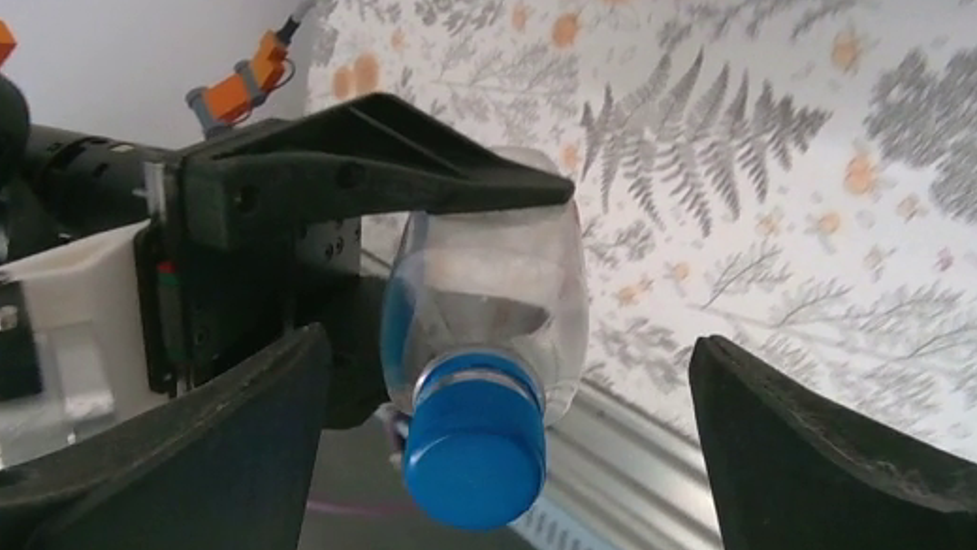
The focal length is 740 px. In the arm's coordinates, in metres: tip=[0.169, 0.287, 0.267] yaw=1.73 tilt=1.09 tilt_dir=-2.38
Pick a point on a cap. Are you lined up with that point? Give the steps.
Cap: pixel (471, 443)
Spot straight below the gripper: (946, 278)
Error right in the picture ≈ -0.003 m
Error up in the picture ≈ -0.020 m
Picture right, in the arm's axes = (cos(yaw), sin(yaw)) = (cos(1.73), sin(1.73)) = (-0.159, 0.987)
Picture up, in the arm's axes = (-sin(yaw), cos(yaw)) = (-0.987, -0.159)
Move = error right · picture right + error up · picture up = -0.003 · (-0.159, 0.987) + (-0.020) · (-0.987, -0.159) = (0.020, 0.000) m
Goal = tip + move = (0.169, 0.287) + (0.020, 0.000) = (0.189, 0.287) m
Distance to move = √(0.020² + 0.000²) = 0.02000 m
Lined up (within 0.02 m)? 0.02000 ≥ 0.02, so no
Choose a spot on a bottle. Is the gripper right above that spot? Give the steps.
Bottle: pixel (496, 292)
Spot straight below the gripper: (946, 278)
Error right in the picture ≈ -0.033 m
Error up in the picture ≈ 0.006 m
Picture right, in the arm's axes = (cos(yaw), sin(yaw)) = (cos(1.73), sin(1.73)) = (-0.159, 0.987)
Picture up, in the arm's axes = (-sin(yaw), cos(yaw)) = (-0.987, -0.159)
Move = error right · picture right + error up · picture up = -0.033 · (-0.159, 0.987) + 0.006 · (-0.987, -0.159) = (-0.001, -0.034) m
Goal = tip + move = (0.169, 0.287) + (-0.001, -0.034) = (0.168, 0.253) m
Distance to move = √((-0.001)² + (-0.034)²) = 0.034 m
Lined up (within 0.02 m)? 0.034 ≥ 0.02, so no
